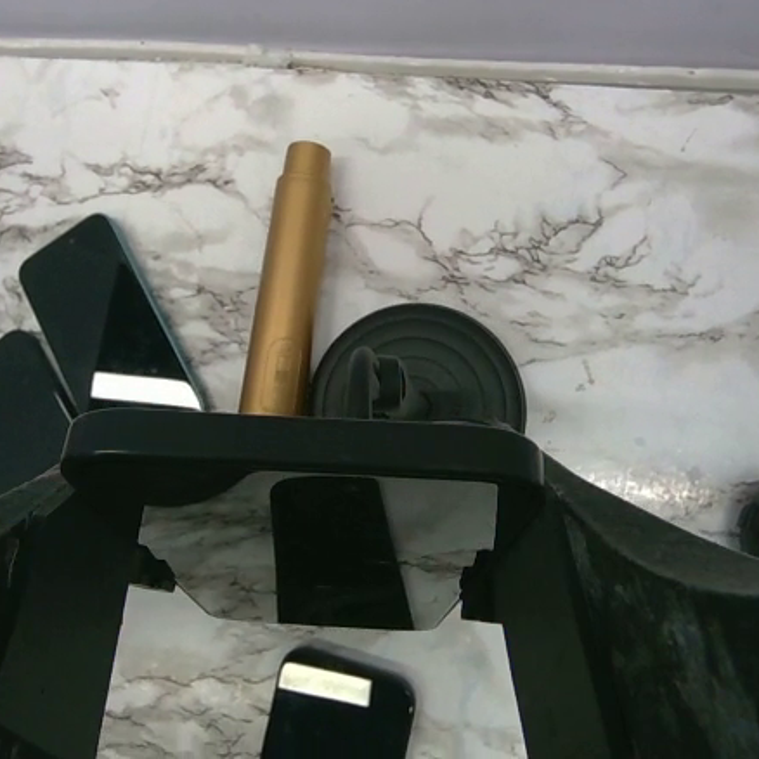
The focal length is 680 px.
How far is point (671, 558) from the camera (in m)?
0.07
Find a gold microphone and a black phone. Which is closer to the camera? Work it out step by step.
Gold microphone: at (278, 361), depth ~ 34.9 cm
Black phone: at (104, 326), depth ~ 39.9 cm
Depths: 34.9 < 39.9
Answer: gold microphone
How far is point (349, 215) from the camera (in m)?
0.39
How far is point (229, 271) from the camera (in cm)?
39.8
